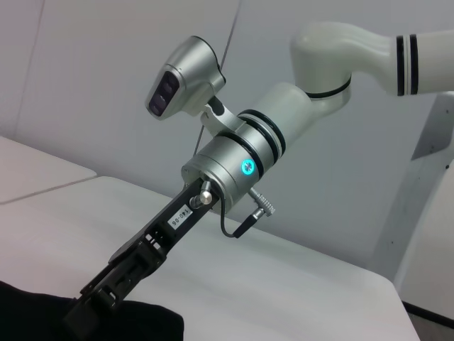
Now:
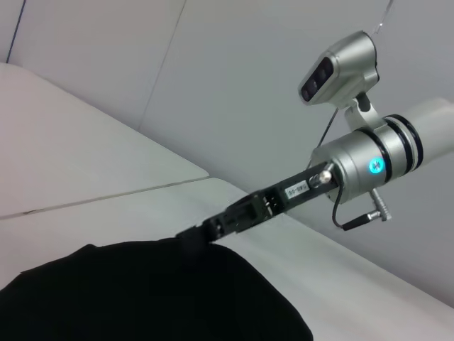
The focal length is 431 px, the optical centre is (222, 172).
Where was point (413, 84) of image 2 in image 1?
[277, 60]
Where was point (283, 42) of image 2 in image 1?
[151, 31]
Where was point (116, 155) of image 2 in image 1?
out of view
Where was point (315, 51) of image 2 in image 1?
[183, 37]
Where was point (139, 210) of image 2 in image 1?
[11, 220]
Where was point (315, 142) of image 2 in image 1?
[198, 126]
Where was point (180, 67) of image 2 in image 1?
[49, 67]
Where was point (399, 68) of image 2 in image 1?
[261, 46]
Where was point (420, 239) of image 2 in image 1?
[304, 202]
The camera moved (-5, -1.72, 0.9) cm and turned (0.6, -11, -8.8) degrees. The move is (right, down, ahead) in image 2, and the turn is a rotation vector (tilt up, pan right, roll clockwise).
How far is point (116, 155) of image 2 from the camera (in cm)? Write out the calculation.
Same point in image 1: out of view, so can't triangulate
Depth ≈ 73.6 cm
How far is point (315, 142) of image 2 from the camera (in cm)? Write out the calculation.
Same point in image 1: (198, 126)
Lens distortion: small
Without the rotation = (198, 126) rotated by (-0.6, 11, 8.8) degrees = (288, 133)
Shift in x = 288 - 315 = -27 px
Pixels from centre = 288 - 222 = 66 px
Depth = (focal length × move right - pixels from centre × move ahead) / shift = (431 × (-5) - 66 × 0.9) / (-27) = (-2155 - 59.4) / (-27) = -2214.4 / (-27) = 82.0 cm
